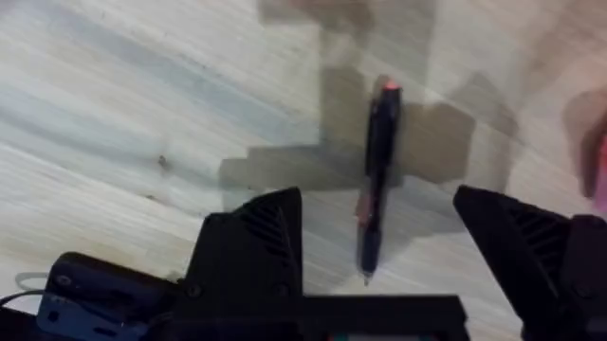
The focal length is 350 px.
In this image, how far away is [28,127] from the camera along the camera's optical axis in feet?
0.61

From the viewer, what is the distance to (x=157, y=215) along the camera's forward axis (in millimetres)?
218

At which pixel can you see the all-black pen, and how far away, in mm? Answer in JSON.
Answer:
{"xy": [377, 180], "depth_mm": 213}

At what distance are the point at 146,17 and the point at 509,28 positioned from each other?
0.605ft

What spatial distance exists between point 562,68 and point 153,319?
11.82 inches

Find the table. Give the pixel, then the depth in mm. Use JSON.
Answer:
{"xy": [113, 113], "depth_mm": 186}

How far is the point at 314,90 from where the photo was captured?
0.19 metres

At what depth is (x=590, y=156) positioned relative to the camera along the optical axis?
8.64 inches

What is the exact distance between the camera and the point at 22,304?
9.54 inches

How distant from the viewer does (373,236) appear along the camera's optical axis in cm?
23.0

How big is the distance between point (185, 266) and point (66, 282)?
74 millimetres

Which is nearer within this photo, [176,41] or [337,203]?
[176,41]

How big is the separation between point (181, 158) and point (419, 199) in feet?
0.50

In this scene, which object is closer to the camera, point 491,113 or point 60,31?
point 60,31

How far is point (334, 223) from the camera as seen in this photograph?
229 mm

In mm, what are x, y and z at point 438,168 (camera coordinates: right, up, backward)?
(86, 4, -216)

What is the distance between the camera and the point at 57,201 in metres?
0.21

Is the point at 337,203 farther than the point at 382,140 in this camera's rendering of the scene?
Yes

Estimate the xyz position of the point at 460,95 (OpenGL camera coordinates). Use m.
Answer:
(0.090, 0.045, -0.195)
